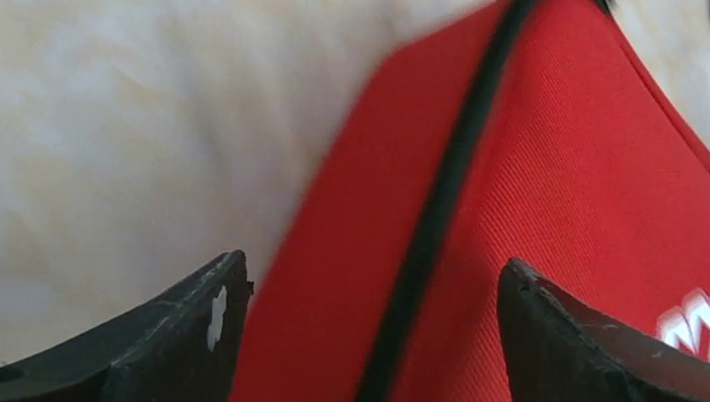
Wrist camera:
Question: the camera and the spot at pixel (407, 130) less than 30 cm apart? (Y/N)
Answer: Y.

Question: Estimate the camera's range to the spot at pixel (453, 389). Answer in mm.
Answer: 144 mm.

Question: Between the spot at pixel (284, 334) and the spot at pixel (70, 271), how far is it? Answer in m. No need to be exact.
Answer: 0.07 m.

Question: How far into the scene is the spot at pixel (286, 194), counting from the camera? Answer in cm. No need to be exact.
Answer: 23 cm.

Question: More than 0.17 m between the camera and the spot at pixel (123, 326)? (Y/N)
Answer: N.

